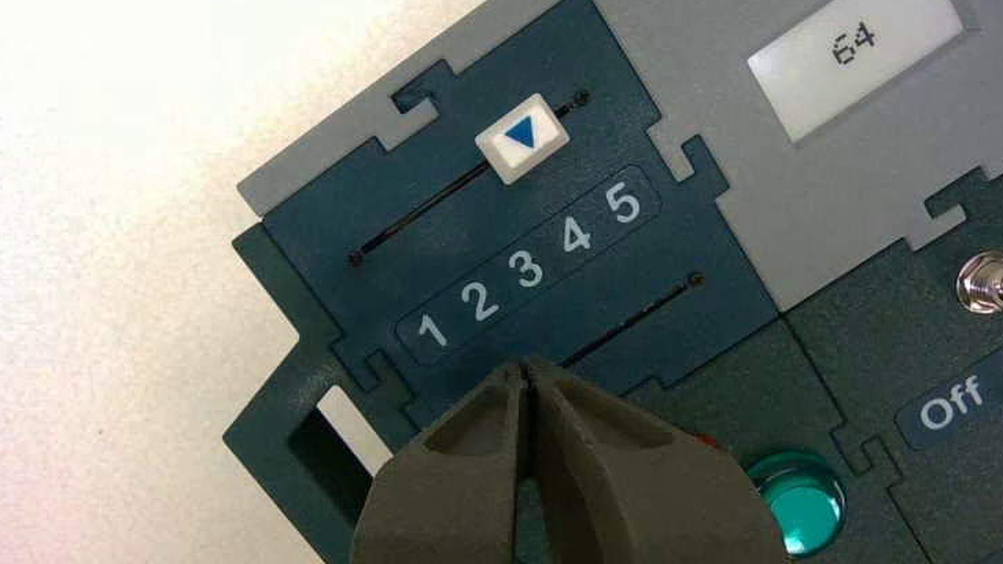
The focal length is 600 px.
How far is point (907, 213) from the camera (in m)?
0.157
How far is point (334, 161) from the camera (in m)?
0.152
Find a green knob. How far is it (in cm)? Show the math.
Position in the image: (795, 480)
Edge pixels: (781, 453), (827, 544)
Size in pixels = sqrt((827 - 781)^2 + (544 - 453)^2) = 102 px
Physical size ≈ 2.8 cm
Depth = focal length * physical size / size in pixels = 600 * 2.8 / 102 = 16.5 cm
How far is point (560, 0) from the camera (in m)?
0.146
